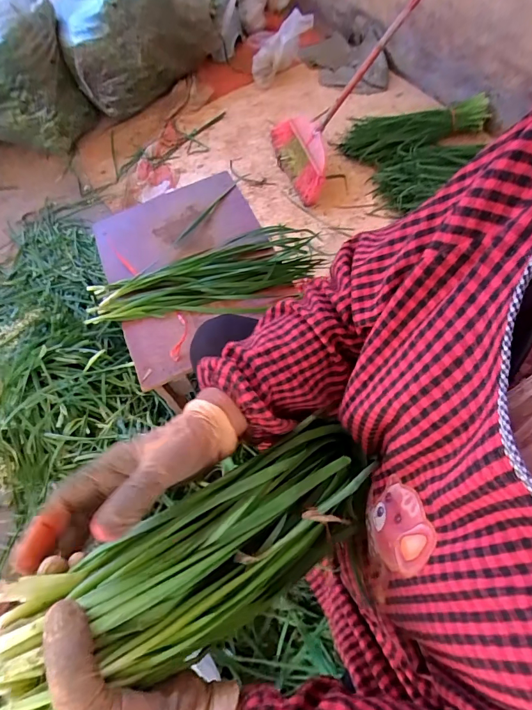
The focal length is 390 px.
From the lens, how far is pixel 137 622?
243 millimetres

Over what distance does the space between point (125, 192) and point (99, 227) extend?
0.558m

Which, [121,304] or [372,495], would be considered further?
[121,304]

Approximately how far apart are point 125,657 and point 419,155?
1.324 m

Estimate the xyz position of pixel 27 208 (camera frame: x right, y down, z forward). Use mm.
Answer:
(-807, -496, 1332)

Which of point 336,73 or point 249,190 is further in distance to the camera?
point 336,73

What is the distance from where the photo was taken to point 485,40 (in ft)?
3.769

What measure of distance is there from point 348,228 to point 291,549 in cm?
100.2

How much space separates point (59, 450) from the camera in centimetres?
83.0

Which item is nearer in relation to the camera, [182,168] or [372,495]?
[372,495]

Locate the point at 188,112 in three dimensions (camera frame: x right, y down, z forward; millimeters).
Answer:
(-290, -911, 1483)

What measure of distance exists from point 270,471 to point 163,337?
17.11 inches

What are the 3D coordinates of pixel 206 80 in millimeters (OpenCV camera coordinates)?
(-229, -1048, 1508)

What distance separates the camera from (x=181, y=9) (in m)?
1.343

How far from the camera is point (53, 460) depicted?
2.726 ft

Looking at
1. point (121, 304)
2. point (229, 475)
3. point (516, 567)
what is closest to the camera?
point (516, 567)

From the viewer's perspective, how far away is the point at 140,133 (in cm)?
147.1

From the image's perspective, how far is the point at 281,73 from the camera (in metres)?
1.481

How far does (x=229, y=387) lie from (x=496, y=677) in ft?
0.791

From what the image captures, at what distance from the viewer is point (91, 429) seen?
0.856 metres

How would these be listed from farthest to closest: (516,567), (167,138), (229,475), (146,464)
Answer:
(167,138) > (229,475) > (146,464) > (516,567)

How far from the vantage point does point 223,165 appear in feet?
4.490

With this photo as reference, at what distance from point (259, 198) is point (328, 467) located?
1.094 meters
